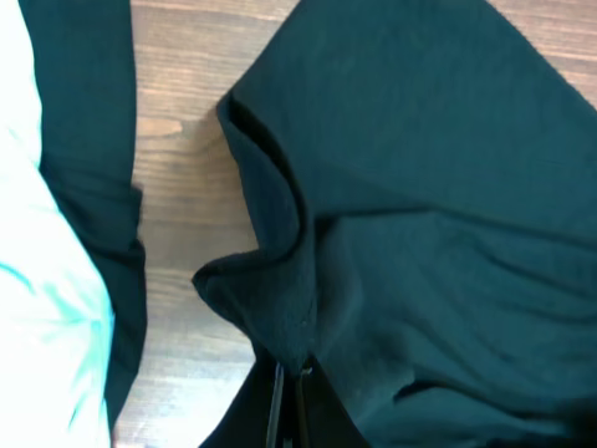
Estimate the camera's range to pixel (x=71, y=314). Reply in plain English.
From the lens, pixel (x=71, y=314) is about 31.9 centimeters away.
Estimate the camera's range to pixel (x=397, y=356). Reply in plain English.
From the lens, pixel (x=397, y=356) is about 35.7 centimeters away.
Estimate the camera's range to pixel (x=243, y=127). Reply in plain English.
From the lens, pixel (x=243, y=127) is about 33.1 centimeters away.
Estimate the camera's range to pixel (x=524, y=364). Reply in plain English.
From the lens, pixel (x=524, y=364) is about 37.3 centimeters away.
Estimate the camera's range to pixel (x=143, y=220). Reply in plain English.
From the lens, pixel (x=143, y=220) is about 33.3 centimeters away.
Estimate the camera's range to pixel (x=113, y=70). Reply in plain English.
From the lens, pixel (x=113, y=70) is about 31.1 centimeters away.
